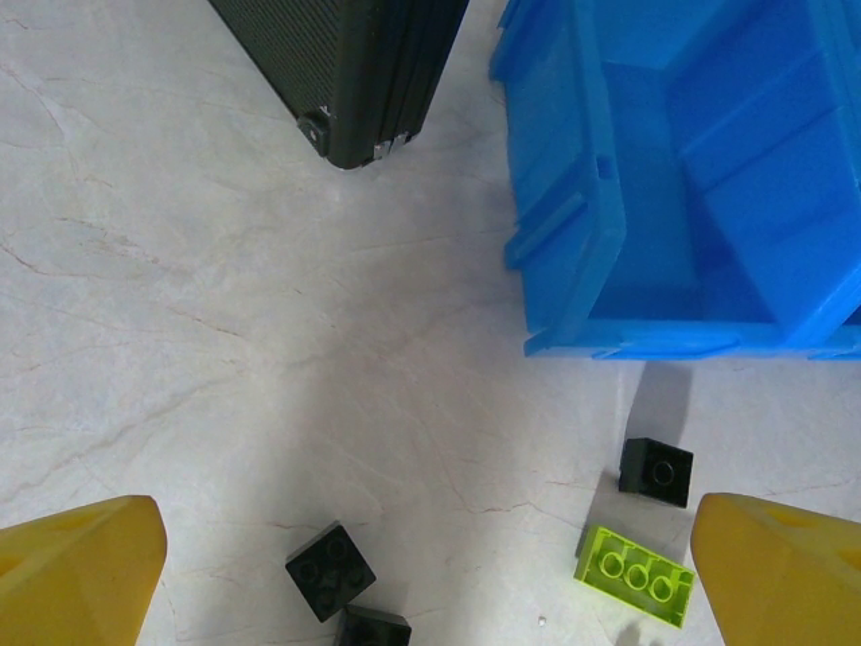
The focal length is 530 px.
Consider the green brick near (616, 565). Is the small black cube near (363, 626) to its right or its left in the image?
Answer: left
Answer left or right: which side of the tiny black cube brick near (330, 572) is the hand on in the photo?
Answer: right
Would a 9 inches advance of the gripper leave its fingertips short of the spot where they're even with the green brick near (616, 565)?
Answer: no
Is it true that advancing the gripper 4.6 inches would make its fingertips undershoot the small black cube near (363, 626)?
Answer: no
